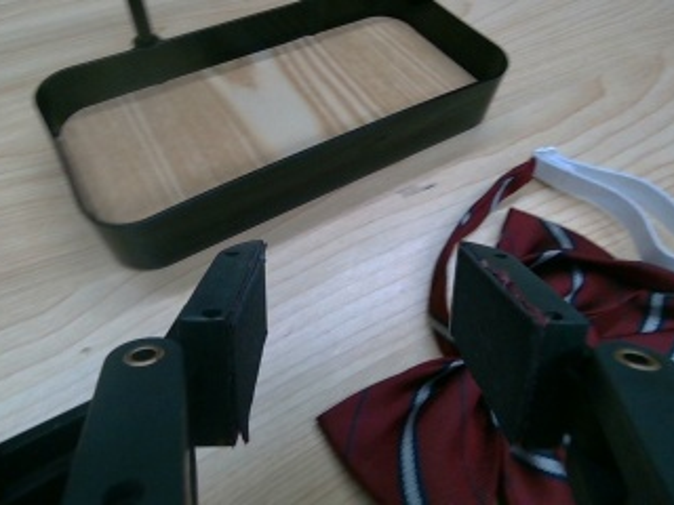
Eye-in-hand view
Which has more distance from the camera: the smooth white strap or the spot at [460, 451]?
smooth white strap
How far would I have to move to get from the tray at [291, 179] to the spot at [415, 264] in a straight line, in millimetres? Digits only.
60
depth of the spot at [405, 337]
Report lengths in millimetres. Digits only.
169
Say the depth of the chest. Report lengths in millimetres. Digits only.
not in frame
